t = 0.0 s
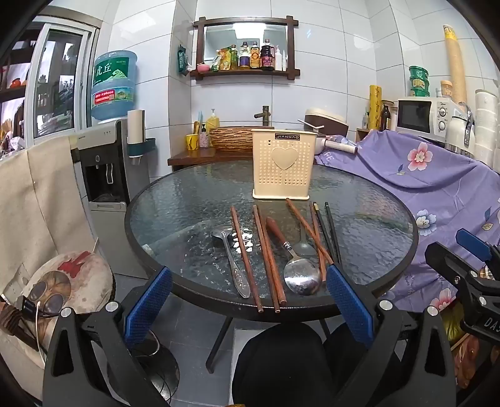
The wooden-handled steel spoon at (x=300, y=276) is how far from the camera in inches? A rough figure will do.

around 9 inches

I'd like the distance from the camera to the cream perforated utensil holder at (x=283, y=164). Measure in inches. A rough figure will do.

around 16 inches

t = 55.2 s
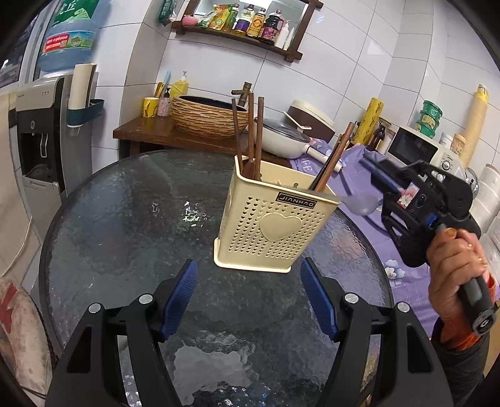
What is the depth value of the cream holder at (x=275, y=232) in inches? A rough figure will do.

around 10 inches

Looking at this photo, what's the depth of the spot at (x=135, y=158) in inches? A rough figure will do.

around 18 inches

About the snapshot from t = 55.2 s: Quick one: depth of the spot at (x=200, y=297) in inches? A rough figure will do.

around 9 inches

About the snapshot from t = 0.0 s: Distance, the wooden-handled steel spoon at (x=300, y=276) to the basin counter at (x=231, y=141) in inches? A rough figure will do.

around 35 inches

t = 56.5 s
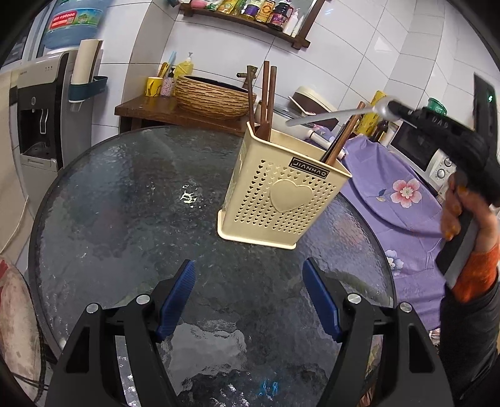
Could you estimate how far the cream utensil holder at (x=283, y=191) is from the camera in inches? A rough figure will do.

around 9 inches

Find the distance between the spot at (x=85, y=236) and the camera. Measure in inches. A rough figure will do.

around 7 inches

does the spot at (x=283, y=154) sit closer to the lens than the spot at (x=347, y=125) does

yep

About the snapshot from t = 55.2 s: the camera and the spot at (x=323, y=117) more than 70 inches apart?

nope

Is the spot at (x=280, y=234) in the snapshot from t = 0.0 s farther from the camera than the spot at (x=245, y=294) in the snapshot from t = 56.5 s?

yep

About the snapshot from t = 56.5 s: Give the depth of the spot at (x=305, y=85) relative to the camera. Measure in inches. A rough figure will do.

around 39 inches

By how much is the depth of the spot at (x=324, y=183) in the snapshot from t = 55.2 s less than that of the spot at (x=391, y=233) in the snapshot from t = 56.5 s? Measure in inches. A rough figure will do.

15 inches

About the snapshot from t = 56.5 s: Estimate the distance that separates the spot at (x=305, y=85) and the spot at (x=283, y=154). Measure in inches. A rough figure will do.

around 44 inches

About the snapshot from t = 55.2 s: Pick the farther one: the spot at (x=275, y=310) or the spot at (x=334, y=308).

the spot at (x=275, y=310)

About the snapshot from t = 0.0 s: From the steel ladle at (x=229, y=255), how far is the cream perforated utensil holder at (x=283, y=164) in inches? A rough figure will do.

around 10 inches

